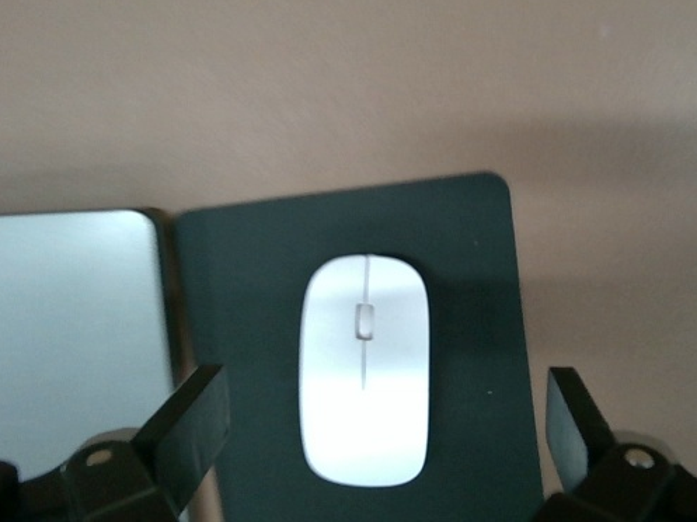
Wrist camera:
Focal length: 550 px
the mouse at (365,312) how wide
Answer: 2.3 inches.
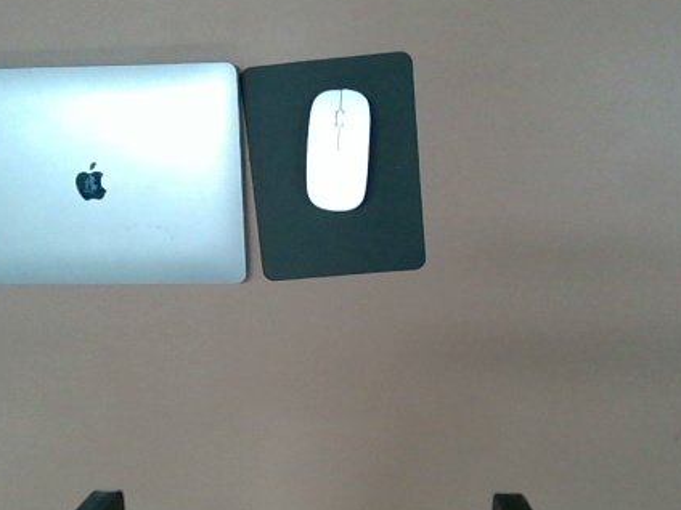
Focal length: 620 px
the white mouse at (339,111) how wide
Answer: 2.3 inches.
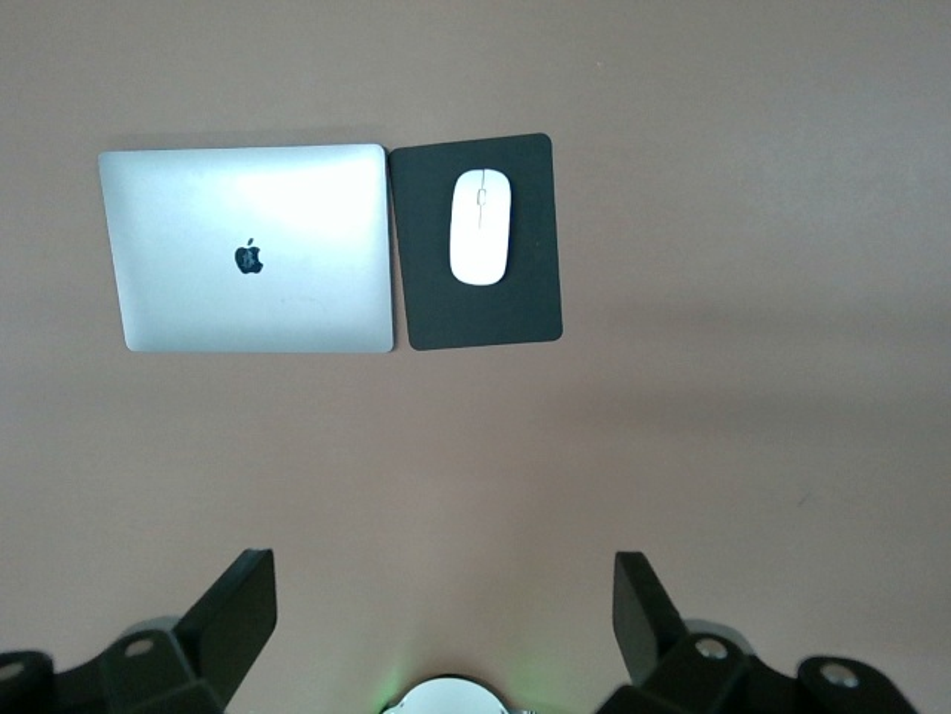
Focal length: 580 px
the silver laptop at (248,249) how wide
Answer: 8.3 inches.
